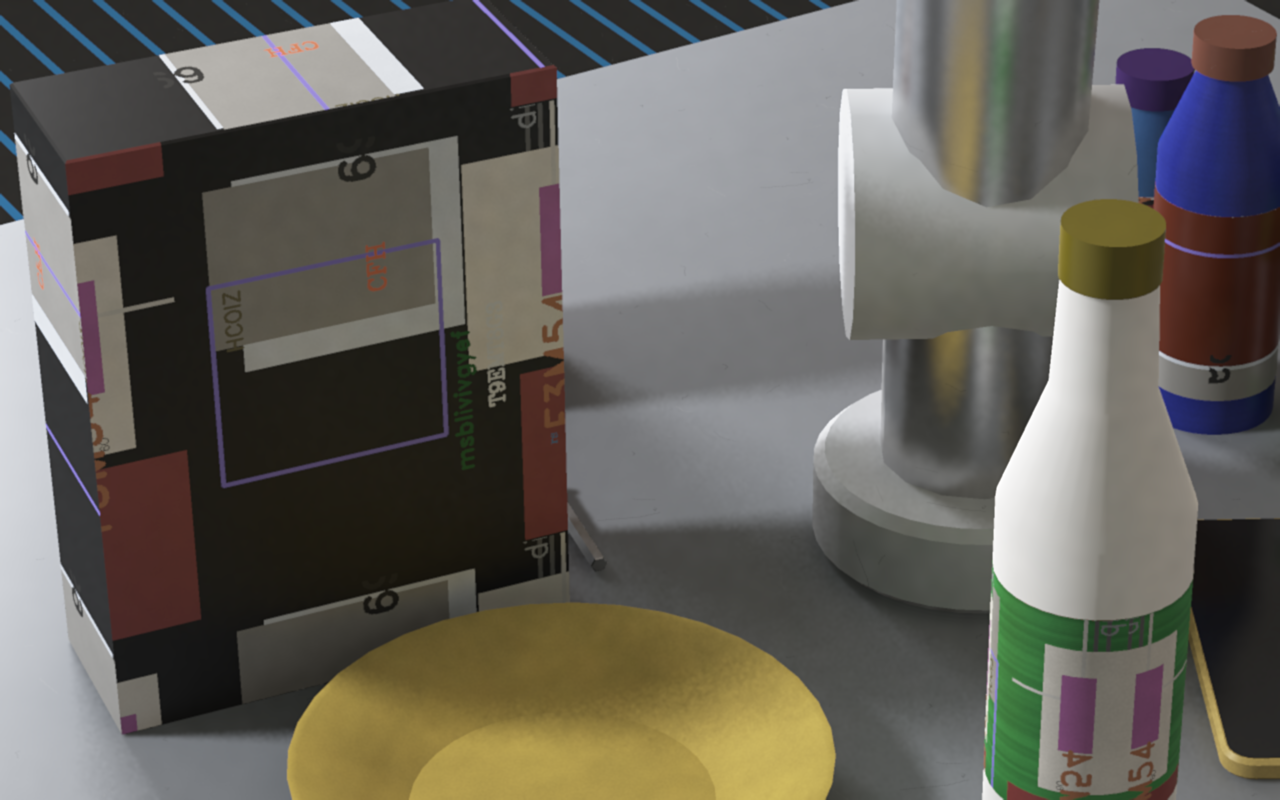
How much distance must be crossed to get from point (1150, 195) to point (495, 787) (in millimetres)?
387

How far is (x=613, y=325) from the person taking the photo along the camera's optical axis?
1483 millimetres

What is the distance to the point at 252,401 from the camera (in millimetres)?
1200

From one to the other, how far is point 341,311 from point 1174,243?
34.4cm

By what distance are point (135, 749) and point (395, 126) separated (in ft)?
0.76

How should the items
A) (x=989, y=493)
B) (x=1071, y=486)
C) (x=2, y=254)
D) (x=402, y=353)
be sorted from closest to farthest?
(x=1071, y=486), (x=402, y=353), (x=989, y=493), (x=2, y=254)

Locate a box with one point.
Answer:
(297, 348)

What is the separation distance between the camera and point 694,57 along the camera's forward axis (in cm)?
170.3

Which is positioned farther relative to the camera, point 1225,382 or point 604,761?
point 1225,382

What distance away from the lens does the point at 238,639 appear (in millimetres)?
1241

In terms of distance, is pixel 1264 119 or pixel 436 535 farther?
pixel 1264 119

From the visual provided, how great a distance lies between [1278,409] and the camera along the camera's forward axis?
141.9cm

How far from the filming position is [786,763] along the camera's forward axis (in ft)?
3.92

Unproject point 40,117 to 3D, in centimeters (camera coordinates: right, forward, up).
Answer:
(-18.8, 115.9, 8.9)

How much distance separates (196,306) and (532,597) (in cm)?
18.0

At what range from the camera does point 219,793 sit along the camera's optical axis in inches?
47.68

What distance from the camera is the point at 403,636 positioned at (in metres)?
1.25

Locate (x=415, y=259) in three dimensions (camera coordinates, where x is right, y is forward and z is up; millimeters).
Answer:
(-73, 1200, 46)
